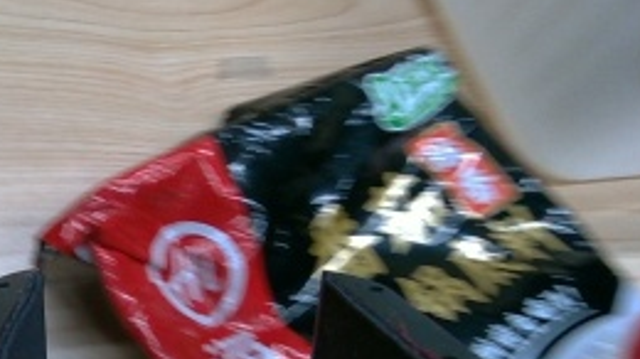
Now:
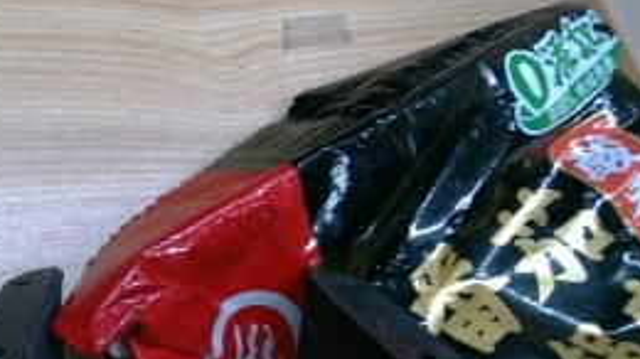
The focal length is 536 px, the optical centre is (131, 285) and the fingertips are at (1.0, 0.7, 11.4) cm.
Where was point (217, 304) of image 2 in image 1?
[160, 228]
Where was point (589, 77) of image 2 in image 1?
[437, 95]
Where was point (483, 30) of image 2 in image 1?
[361, 63]
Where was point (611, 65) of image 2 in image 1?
[454, 89]
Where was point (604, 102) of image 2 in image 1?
[447, 115]
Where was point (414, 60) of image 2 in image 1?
[312, 82]
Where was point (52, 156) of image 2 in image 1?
[40, 146]
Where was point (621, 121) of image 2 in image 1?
[461, 130]
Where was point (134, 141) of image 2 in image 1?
[103, 138]
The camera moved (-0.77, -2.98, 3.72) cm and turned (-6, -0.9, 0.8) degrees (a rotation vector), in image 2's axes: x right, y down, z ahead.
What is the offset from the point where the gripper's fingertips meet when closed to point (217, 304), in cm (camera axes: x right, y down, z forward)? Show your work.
Same point in image 1: (160, 228)
Lens distortion: small
With the camera's turn undone = (160, 228) rotated by (6, 0.9, -0.8) degrees = (168, 170)
Disparity in y = 170 - 304 = -134 px
Pixels from centre = 170 - 285 = -115 px
Depth = (focal length · move down - pixels from centre · move ahead) / disparity = (536 · (-2.98) - (-115) · 3.72) / (-134) = (-1597.28 - (-427.8)) / (-134) = -1169.48 / (-134) = 8.7 cm
Right of the camera = (x - centre x) · depth / focal length = (217 - 131) · 8.7 / 536 = 1.4 cm
Down from the camera = (y - centre y) · depth / focal length = (304 - 285) · 8.7 / 536 = 0.3 cm
Offset = (right, down, depth) - fingertips = (1.4, 0.3, 8.7) - (1.0, 0.7, 11.4) = (0.4, -0.4, -2.7) cm
Would the fingertips close on that exact spot? maybe
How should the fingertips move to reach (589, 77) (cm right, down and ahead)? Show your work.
Same point in image 1: (437, 95)
Lens distortion: small
With the camera's turn undone = (437, 95) rotated by (6, 0.9, -0.8) degrees = (459, 22)
Disparity in x = 459 - 589 = -130 px
Pixels from centre = 459 - 131 = 328 px
Depth = (focal length · move right - pixels from centre · move ahead) / disparity = (536 · (-0.77) - 328 · 3.72) / (-130) = (-412.72 - 1220.16) / (-130) = -1632.88 / (-130) = 12.6 cm
Right of the camera = (x - centre x) · depth / focal length = (589 - 131) · 12.6 / 536 = 10.8 cm
Down from the camera = (y - centre y) · depth / focal length = (77 - 285) · 12.6 / 536 = -4.9 cm
Offset = (right, down, depth) - fingertips = (10.8, -4.9, 12.6) - (1.0, 0.7, 11.4) = (9.8, -5.6, 1.2) cm
Would the fingertips close on that exact spot? no
